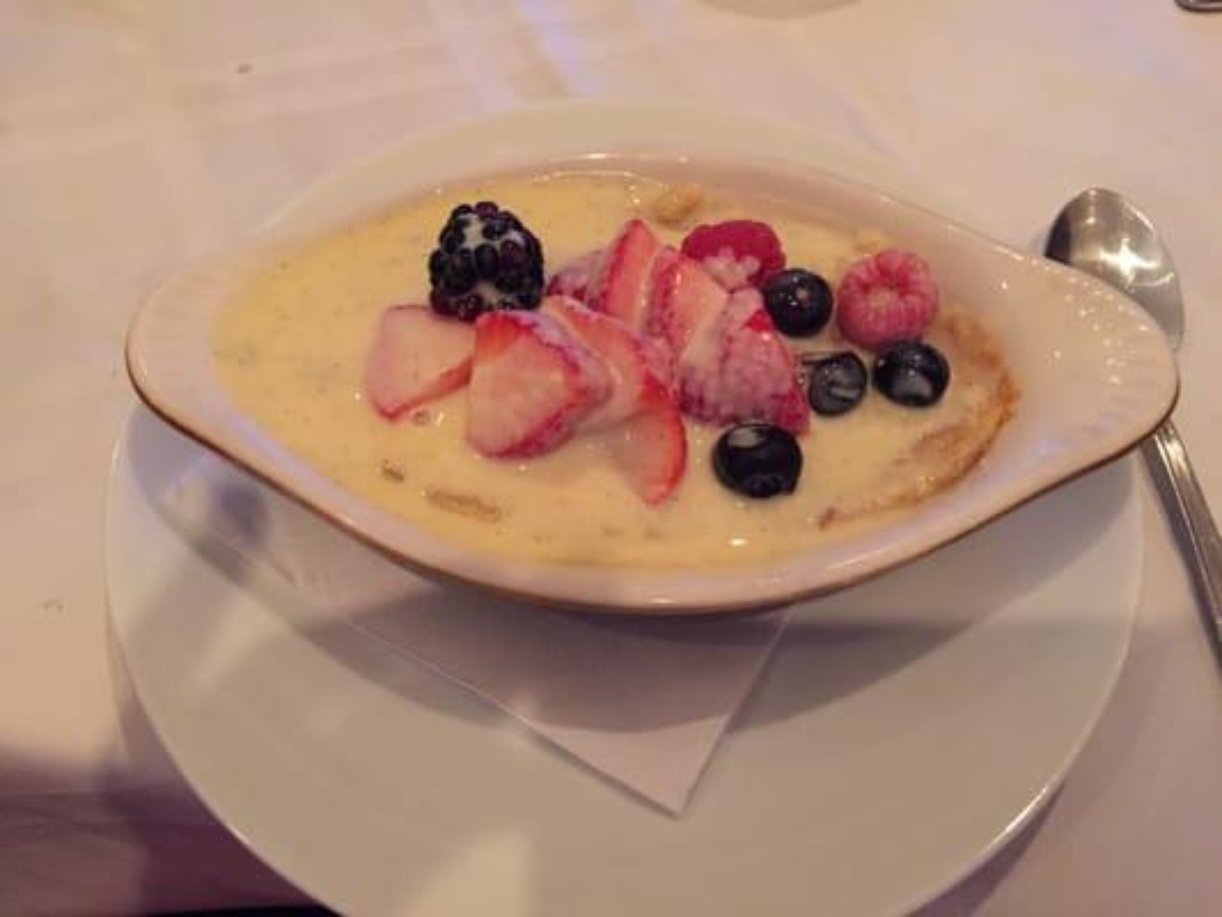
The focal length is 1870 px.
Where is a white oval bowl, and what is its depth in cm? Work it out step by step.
Position in the image: (1007, 287)
Opposite edges: (136, 324), (1172, 379)
Size in the image = √((1172 - 136)² + (379 - 324)²) = 1037 px
Real size ≈ 19.4 cm
Depth = focal length × real size / size in the image = 1870 × 19.4 / 1037 = 35.0 cm
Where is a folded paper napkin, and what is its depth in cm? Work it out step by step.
Position in the image: (507, 643)
Opposite edges: (163, 496), (723, 730)
Size in the image = √((723 - 163)² + (730 - 496)²) = 607 px
Real size ≈ 11.1 cm
Depth = focal length × real size / size in the image = 1870 × 11.1 / 607 = 34.2 cm
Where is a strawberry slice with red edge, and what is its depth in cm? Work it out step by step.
Position in the image: (741, 370)
Opposite edges: (711, 322), (792, 432)
Size in the image = √((792 - 711)² + (432 - 322)²) = 137 px
Real size ≈ 2.5 cm
Depth = focal length × real size / size in the image = 1870 × 2.5 / 137 = 34.1 cm
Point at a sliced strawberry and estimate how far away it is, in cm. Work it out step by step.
Position in the image: (631, 402)
Opposite edges: (572, 299), (672, 489)
Size in the image = √((672 - 572)² + (489 - 299)²) = 215 px
Real size ≈ 4.0 cm
Depth = focal length × real size / size in the image = 1870 × 4.0 / 215 = 34.8 cm
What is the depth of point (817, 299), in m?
0.365
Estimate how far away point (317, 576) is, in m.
0.349
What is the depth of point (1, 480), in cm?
37.8
